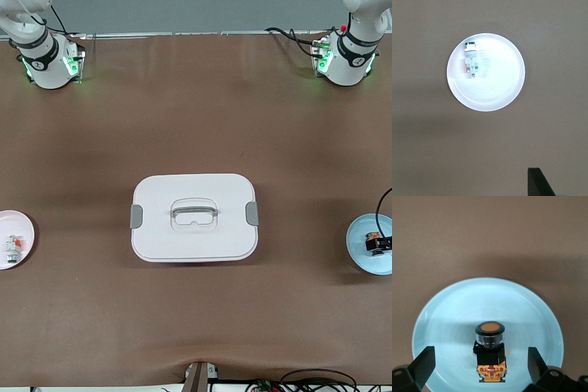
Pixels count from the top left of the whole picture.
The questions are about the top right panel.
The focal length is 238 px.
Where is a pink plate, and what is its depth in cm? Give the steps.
Position in the image: (486, 73)
Edges: (446, 72), (525, 72)
Apparent size = 525 - 446 = 79 px
True size: about 18.7 cm
Depth = focal length * true size / apparent size = 238 * 18.7 / 79 = 56.3 cm
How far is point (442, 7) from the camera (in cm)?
56.4
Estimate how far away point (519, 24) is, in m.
0.567
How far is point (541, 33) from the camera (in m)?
0.569
